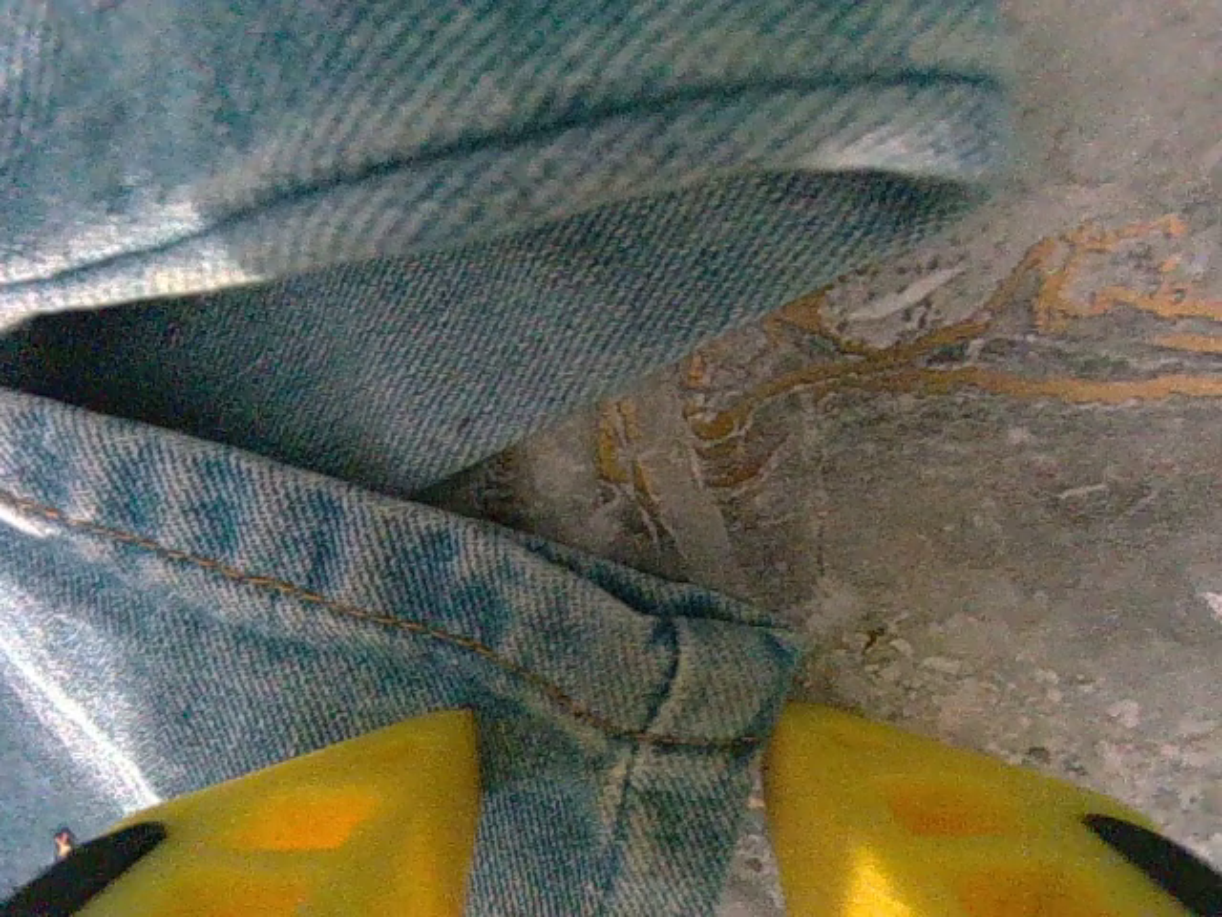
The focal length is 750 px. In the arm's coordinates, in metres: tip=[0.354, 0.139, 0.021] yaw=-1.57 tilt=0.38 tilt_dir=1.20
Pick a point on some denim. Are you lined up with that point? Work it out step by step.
Denim: pixel (325, 247)
Spot straight below the gripper: (622, 741)
Error right in the image ≈ -0.028 m
Error up in the image ≈ 0.060 m
Image right, in the arm's axes = (cos(yaw), sin(yaw)) = (cos(-1.57), sin(-1.57)) = (0.001, -1.000)
Image up, in the arm's axes = (-sin(yaw), cos(yaw)) = (1.000, 0.001)
Move = error right × image right + error up × image up = -0.028 × (0.001, -1.000) + 0.060 × (1.000, 0.001) = (0.060, 0.028) m
Target = tip + move = (0.354, 0.139) + (0.060, 0.028) = (0.414, 0.167) m
Distance to move = √(0.060² + 0.028²) = 0.066 m
Lined up (within 0.02 m)? 0.066 ≥ 0.02, so no
